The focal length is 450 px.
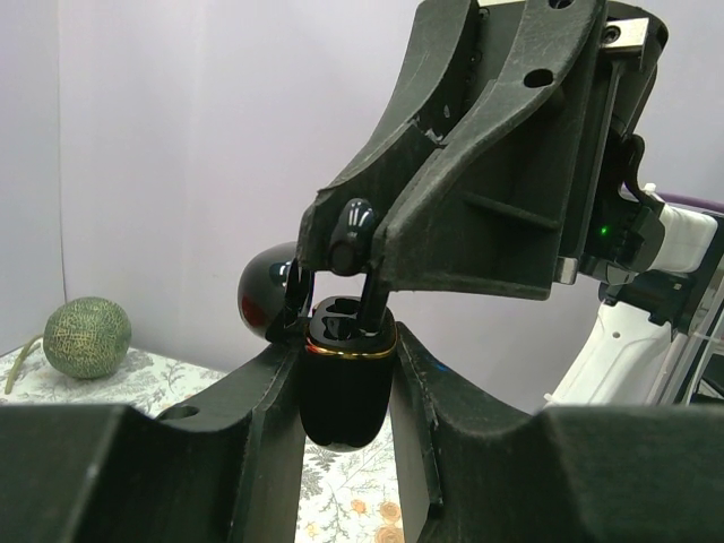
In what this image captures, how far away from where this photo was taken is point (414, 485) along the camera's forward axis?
7.5cm

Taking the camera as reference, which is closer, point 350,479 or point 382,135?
point 382,135

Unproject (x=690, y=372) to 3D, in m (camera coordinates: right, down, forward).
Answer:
(0.484, 0.139, 0.629)

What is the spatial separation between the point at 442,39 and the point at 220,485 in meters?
0.147

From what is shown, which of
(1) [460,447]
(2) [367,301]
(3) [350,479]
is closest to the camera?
(1) [460,447]

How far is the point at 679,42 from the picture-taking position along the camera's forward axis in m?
0.555

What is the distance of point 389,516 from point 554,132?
0.519 m

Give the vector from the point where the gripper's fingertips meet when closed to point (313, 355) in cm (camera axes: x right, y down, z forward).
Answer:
(-0.8, 0.2, -4.1)

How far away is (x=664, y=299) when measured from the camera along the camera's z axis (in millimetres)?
431

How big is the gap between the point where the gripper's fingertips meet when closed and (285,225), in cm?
58.4

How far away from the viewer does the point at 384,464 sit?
0.613 m

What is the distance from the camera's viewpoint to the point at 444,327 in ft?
2.357

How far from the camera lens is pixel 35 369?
0.677 m

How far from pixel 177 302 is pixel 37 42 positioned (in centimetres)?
45.4

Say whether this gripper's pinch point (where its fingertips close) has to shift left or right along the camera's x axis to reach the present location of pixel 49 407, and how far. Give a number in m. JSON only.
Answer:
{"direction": "left", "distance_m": 0.023}

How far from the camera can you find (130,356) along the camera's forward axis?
75.3 centimetres

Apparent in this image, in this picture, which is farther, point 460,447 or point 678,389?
point 678,389

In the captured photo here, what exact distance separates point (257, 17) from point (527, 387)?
2.311 ft

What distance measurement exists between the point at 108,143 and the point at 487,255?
0.786m

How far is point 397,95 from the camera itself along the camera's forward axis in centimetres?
14.0

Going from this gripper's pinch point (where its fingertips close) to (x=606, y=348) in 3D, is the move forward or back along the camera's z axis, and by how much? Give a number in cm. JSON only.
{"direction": "forward", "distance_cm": 29.2}

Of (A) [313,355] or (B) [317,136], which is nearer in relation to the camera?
(A) [313,355]

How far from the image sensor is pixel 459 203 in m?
0.106

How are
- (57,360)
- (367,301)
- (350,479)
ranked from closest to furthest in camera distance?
(367,301) < (350,479) < (57,360)

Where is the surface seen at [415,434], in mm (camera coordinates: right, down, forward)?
(10, 27, 74)

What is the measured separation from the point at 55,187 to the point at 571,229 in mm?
860

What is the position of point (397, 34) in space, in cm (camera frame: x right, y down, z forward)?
(6.1, -33.3, 60.8)
